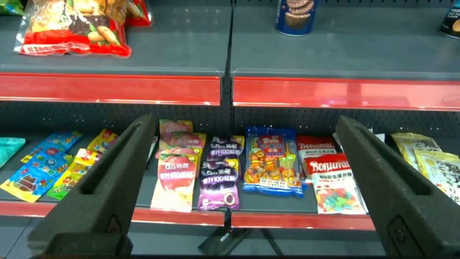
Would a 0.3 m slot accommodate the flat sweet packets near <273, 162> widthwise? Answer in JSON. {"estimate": true}
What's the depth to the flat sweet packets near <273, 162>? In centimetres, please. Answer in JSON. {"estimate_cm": 67.2}
